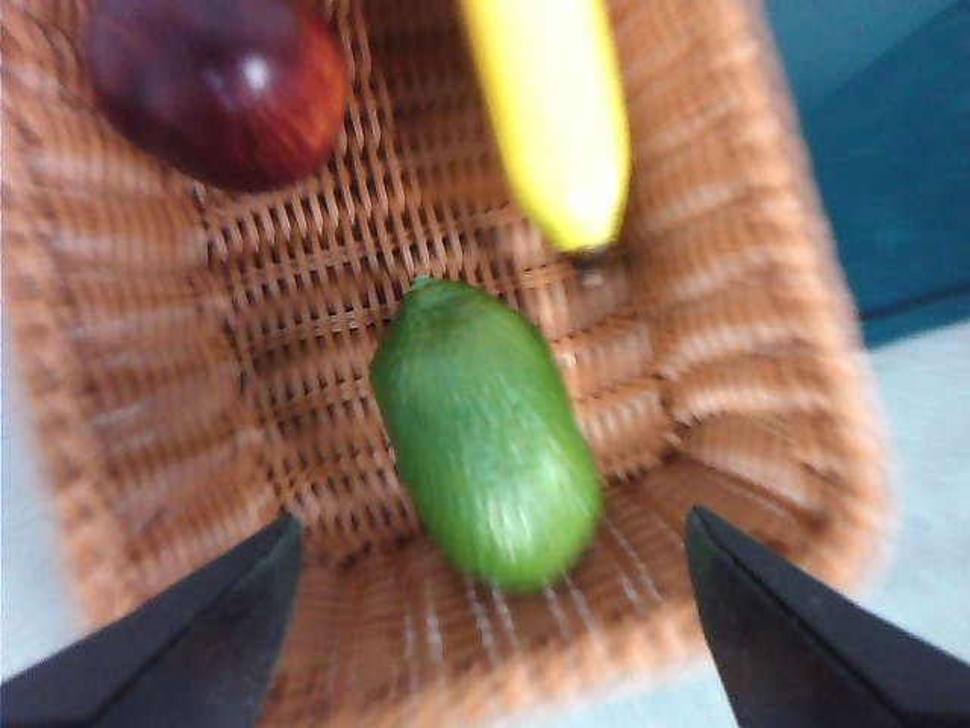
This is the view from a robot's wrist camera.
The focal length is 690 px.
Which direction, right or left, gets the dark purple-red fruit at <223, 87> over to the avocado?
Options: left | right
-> right
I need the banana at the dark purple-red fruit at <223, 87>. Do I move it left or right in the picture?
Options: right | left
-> left
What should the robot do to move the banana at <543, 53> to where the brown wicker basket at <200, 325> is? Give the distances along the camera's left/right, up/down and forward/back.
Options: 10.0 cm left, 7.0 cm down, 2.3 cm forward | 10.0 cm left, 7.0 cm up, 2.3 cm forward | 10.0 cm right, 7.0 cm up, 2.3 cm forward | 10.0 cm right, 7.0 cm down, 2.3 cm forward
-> 10.0 cm left, 7.0 cm down, 2.3 cm forward
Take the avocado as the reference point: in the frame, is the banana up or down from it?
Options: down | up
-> up
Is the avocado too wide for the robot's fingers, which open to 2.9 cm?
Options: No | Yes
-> Yes
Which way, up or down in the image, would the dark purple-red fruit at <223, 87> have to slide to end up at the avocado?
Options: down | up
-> down
